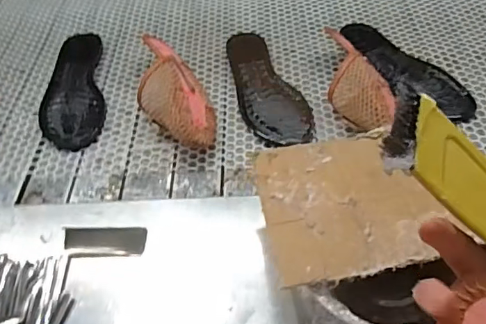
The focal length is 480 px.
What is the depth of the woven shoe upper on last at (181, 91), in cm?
69.9
